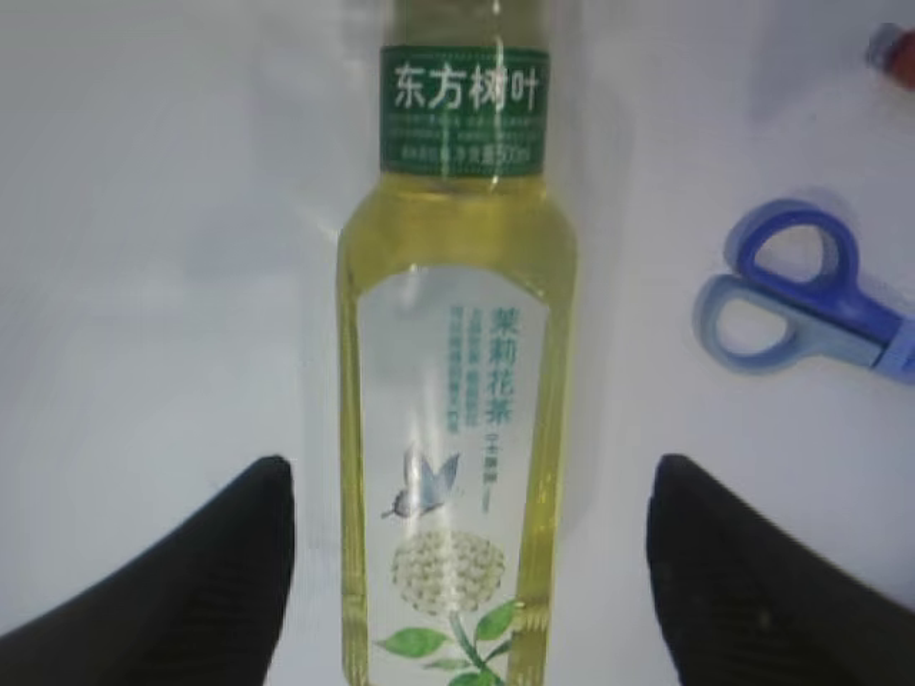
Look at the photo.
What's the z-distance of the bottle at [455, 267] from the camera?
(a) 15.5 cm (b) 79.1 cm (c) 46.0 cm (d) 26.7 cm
(a) 15.5 cm
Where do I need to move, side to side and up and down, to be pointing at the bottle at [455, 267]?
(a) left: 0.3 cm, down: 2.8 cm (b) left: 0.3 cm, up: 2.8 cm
(b) left: 0.3 cm, up: 2.8 cm
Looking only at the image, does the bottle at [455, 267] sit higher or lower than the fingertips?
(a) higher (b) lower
(a) higher
